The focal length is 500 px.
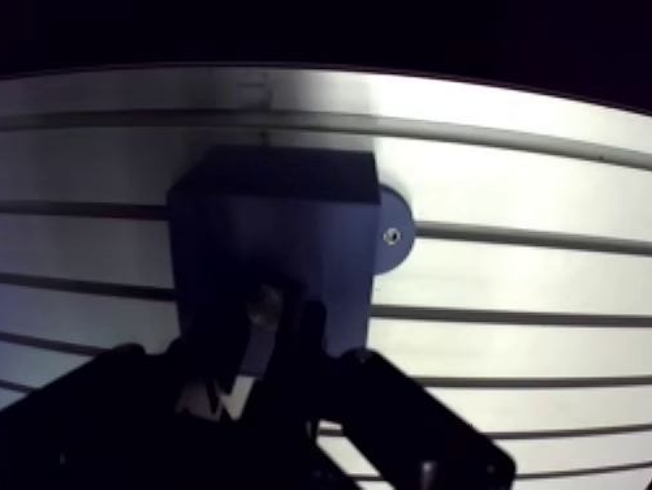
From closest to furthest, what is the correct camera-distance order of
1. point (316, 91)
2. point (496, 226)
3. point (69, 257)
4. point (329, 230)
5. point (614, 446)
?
point (329, 230) < point (316, 91) < point (496, 226) < point (69, 257) < point (614, 446)

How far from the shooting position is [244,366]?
0.623ft

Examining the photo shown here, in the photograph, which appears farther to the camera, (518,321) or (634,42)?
(634,42)

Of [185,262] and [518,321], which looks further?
[518,321]

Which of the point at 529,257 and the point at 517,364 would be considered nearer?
the point at 529,257

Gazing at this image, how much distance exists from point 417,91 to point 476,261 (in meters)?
0.093

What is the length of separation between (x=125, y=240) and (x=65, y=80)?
0.092 m

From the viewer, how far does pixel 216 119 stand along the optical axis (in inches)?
9.03

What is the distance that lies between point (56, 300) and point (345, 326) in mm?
201

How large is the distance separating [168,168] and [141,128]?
0.97 inches

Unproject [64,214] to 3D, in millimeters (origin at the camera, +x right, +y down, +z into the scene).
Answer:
(-148, -18, 253)

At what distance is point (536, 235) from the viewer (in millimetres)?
247

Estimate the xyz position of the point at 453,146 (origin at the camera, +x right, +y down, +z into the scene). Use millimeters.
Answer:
(59, -46, 223)

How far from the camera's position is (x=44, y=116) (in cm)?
23.2

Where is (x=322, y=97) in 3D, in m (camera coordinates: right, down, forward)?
(-0.002, -0.066, 0.217)

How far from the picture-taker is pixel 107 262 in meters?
0.263

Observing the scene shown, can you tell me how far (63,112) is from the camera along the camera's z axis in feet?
0.741

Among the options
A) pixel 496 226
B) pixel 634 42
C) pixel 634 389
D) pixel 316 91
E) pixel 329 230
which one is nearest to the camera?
pixel 329 230

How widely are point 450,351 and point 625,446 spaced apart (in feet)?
0.623

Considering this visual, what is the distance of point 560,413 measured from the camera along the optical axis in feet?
0.975

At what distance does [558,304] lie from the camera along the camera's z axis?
0.844 ft

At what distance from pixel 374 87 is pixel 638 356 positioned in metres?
0.238

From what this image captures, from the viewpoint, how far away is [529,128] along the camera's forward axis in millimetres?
216
